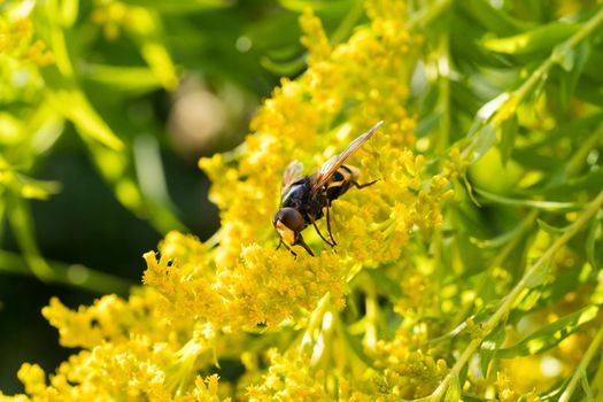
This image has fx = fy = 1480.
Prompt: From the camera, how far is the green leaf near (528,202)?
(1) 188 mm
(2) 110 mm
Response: (1)

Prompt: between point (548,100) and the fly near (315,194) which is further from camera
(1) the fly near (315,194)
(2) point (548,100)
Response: (2)

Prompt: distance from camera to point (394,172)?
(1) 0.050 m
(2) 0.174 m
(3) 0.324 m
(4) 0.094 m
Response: (2)

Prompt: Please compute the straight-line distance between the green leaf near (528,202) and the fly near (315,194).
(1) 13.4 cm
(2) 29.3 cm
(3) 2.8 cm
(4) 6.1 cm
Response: (3)

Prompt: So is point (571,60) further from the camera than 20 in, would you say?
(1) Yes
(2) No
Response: (2)

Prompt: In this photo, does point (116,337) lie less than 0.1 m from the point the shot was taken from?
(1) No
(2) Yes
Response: (1)

